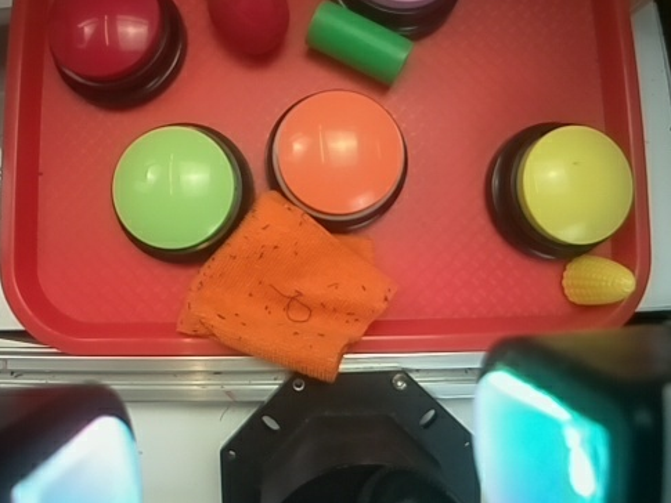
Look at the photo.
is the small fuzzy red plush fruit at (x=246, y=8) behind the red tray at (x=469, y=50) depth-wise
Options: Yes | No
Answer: No
